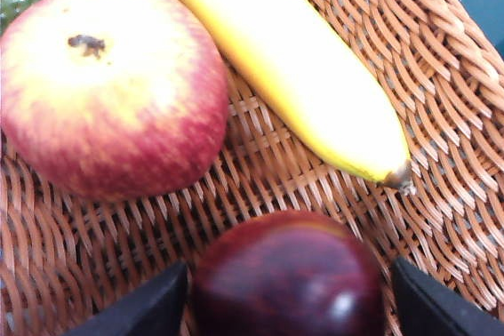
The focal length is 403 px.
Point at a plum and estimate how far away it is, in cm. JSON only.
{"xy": [289, 301], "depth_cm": 10.0}
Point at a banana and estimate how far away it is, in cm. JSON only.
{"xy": [294, 77], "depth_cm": 14.7}
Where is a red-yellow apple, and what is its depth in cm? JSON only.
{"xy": [111, 84], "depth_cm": 11.1}
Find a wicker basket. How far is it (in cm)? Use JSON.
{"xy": [480, 174], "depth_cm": 14.1}
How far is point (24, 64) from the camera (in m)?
0.112
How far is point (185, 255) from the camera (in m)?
0.163
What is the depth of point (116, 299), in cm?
15.6
